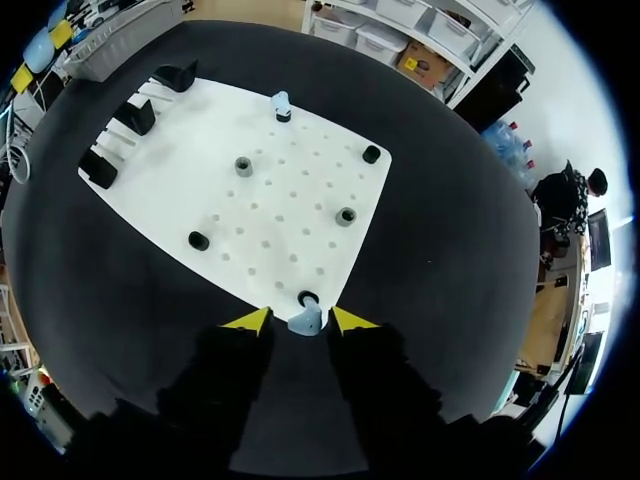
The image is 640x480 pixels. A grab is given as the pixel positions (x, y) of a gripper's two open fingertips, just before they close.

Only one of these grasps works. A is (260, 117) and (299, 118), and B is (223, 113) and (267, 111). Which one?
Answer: A

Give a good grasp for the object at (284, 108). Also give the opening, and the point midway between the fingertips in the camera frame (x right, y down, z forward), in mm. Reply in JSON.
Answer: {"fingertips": [[257, 117], [303, 118]], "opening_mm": 37, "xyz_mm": [-22, -93, 151]}

